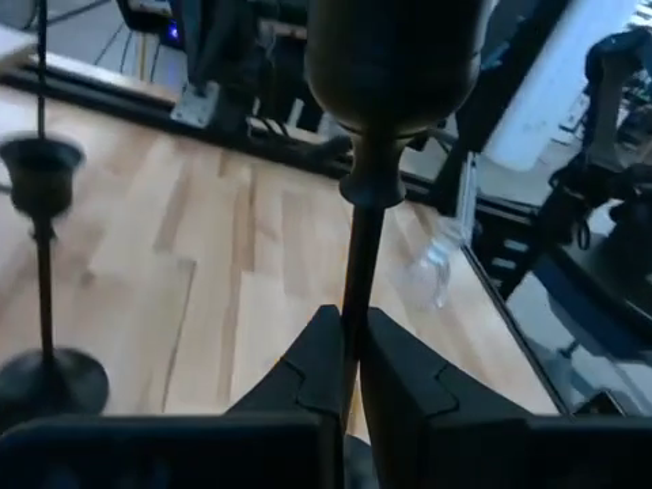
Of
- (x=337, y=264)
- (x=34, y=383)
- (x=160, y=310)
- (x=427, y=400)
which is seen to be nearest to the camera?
(x=427, y=400)

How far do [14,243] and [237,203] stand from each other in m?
0.251

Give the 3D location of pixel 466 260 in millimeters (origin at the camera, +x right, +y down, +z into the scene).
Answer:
(210, 23, 666)

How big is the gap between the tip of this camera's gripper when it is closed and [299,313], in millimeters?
326

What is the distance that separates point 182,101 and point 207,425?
0.681 m

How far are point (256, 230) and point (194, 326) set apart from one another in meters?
0.180

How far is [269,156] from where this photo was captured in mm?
687

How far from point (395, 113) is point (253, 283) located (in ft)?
1.255

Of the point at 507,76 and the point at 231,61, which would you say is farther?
the point at 507,76

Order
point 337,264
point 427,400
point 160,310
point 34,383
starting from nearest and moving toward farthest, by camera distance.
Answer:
point 427,400 → point 34,383 → point 160,310 → point 337,264

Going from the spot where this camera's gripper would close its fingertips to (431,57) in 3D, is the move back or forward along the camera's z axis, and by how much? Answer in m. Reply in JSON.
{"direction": "back", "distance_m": 0.040}

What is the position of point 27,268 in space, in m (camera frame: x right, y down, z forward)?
(-0.245, 0.019, 0.350)

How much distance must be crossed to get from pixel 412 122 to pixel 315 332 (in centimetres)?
4.4

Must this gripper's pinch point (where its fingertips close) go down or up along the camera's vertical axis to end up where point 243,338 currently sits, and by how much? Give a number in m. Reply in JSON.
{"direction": "down", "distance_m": 0.061}

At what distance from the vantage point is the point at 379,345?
8.3 cm

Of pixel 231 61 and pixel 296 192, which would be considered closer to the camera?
pixel 231 61

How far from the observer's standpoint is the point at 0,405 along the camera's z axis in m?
0.248

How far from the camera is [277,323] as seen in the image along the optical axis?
0.407 meters

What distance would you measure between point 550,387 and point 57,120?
2.229 feet

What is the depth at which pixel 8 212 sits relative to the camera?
392 mm

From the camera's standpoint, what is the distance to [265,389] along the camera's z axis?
65 millimetres

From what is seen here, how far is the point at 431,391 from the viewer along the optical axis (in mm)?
65

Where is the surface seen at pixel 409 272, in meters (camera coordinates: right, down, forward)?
(0.102, 0.034, 0.547)

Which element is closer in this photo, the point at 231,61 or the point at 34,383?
the point at 34,383

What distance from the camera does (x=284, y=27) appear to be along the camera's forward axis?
0.403 metres

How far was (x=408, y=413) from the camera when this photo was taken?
6.6 centimetres

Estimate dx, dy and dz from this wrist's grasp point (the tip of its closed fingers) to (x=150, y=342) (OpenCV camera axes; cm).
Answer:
(-14.4, 5.7, 22.7)
